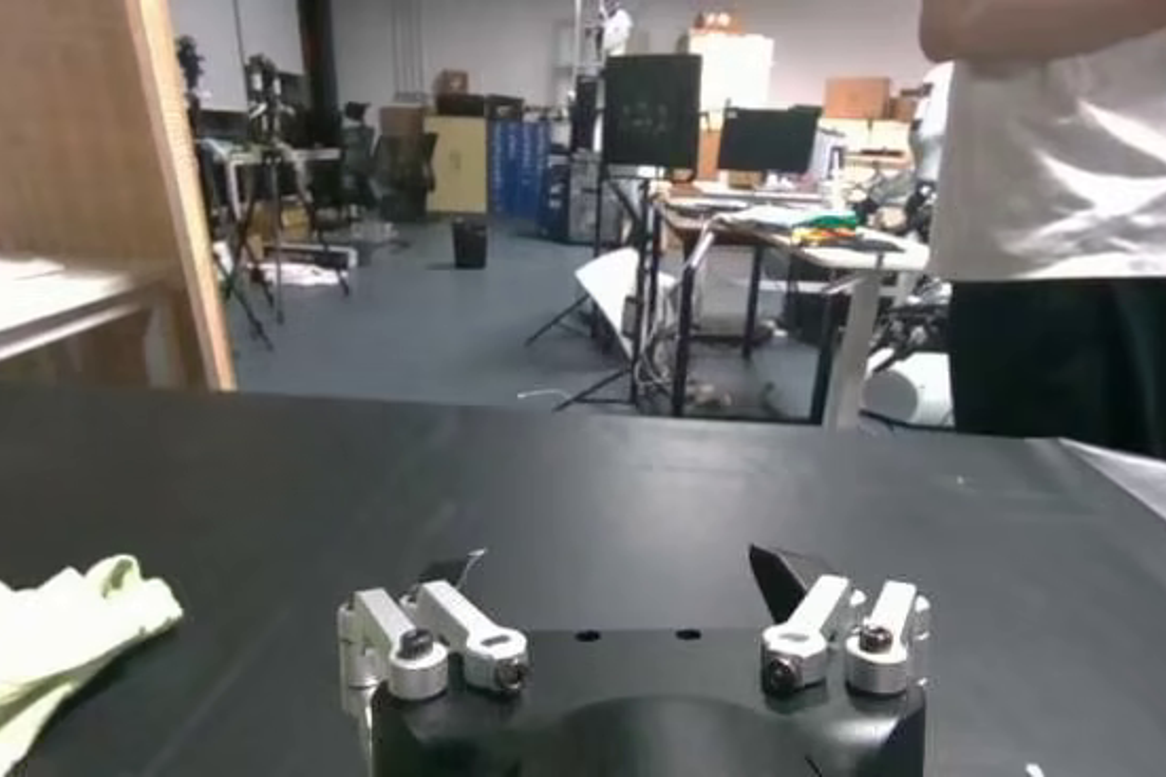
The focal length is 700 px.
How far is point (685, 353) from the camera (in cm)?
227.5
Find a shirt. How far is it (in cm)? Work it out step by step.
Location: (1099, 184)
Edges: (1094, 54), (1099, 277)
Size in the image = √((1099 − 1094)² + (277 − 54)²) = 223 px
Physical size ≈ 21.8 cm
Depth = focal length × physical size / size in the image = 700 × 21.8 / 223 = 68.4 cm
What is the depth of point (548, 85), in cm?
715.7
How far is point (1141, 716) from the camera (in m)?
0.313
